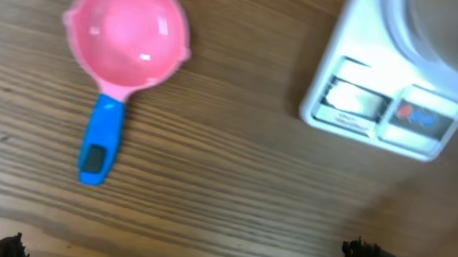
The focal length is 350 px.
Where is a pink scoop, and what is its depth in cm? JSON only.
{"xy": [125, 19], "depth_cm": 24.0}
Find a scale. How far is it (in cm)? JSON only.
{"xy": [390, 99], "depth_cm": 29.2}
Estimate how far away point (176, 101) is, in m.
0.278
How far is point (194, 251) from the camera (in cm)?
32.7
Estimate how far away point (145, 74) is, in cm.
24.5
